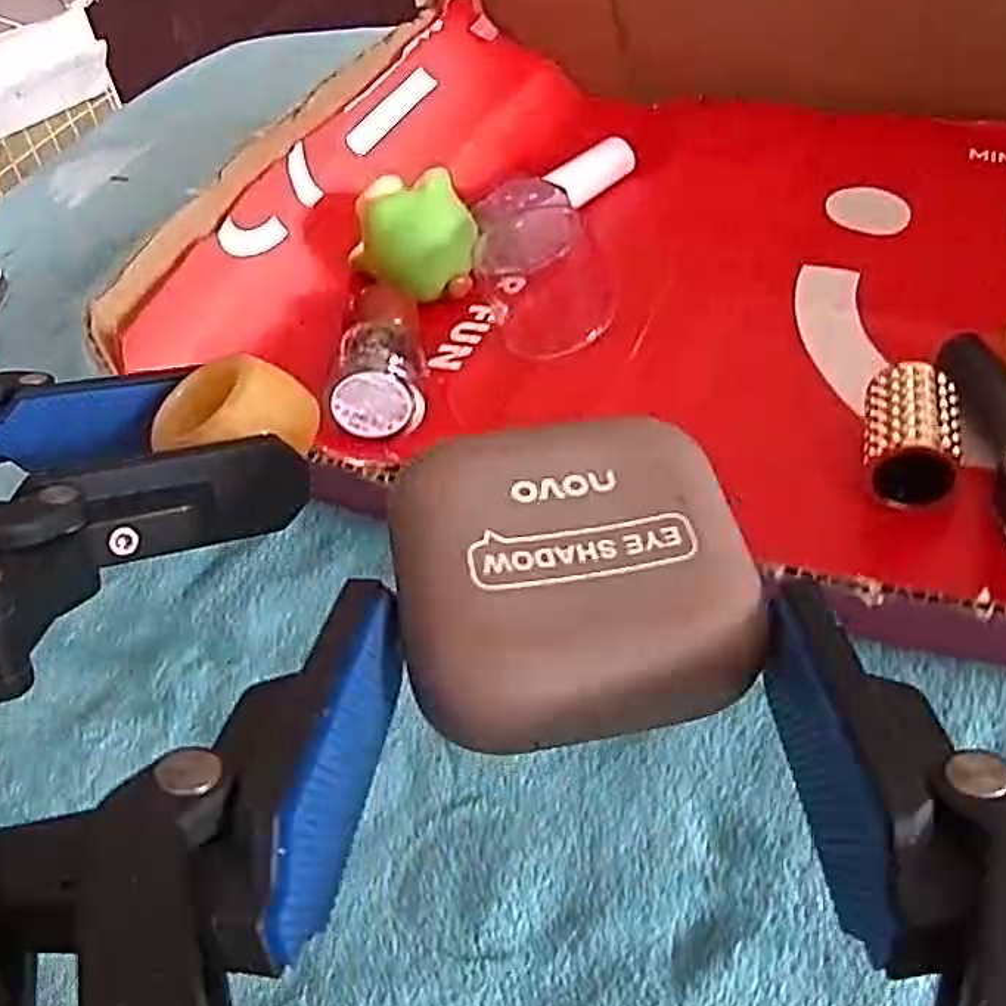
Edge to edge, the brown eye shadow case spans 4.6 cm.
